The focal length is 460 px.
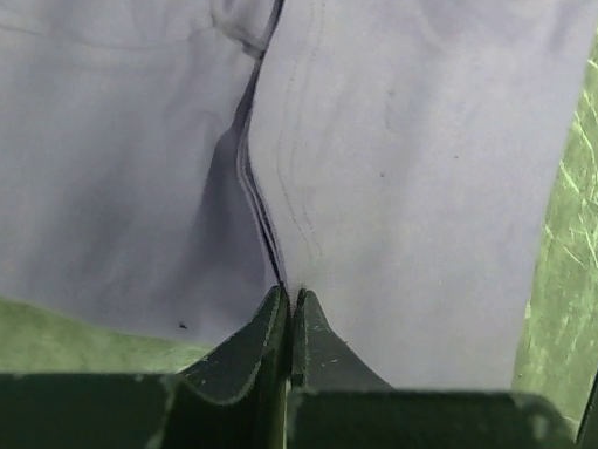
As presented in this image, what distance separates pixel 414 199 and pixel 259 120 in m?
0.09

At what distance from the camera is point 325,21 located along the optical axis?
0.644 ft

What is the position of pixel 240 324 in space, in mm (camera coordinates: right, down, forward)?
(-24, 41, 188)

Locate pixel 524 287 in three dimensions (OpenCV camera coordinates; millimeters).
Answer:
(132, 37, 261)

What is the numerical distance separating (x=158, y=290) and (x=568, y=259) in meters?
0.26

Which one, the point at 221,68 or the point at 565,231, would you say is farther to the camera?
the point at 565,231

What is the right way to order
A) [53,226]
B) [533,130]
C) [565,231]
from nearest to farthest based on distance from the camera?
[53,226] → [533,130] → [565,231]

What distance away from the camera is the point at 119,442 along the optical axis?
0.03m

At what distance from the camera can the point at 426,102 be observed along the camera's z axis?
8.70 inches

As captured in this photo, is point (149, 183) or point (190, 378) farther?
point (149, 183)

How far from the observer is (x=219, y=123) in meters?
0.18

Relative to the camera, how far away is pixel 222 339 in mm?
189

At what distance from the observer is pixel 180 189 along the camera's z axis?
176 millimetres

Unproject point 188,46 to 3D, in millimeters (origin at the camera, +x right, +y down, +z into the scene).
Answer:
(-41, -66, 175)

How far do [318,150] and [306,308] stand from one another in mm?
97

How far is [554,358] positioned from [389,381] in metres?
0.14

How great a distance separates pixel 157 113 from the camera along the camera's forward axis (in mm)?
172

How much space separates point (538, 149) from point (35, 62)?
0.802 ft

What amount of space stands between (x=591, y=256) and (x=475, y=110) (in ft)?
0.50

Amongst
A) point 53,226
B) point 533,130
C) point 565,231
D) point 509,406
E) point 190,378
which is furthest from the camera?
point 565,231

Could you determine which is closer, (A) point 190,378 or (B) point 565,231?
(A) point 190,378

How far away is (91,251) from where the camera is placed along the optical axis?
0.555 ft

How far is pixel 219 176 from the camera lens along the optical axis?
180 mm
